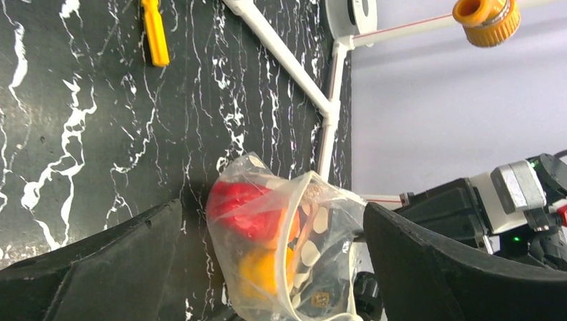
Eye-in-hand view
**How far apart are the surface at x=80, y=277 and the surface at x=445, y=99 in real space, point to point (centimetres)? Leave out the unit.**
87.5

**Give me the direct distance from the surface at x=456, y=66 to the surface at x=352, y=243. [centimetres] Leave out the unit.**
64.0

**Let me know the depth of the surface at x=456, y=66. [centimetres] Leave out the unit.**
77.7

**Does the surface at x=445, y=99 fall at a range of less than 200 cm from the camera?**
yep

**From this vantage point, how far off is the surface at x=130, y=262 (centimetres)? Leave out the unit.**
9.4

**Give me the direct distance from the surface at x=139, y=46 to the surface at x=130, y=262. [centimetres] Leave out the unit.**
28.1

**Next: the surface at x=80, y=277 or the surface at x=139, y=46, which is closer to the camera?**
surface at x=80, y=277

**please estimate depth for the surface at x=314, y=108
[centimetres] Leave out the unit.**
66.6

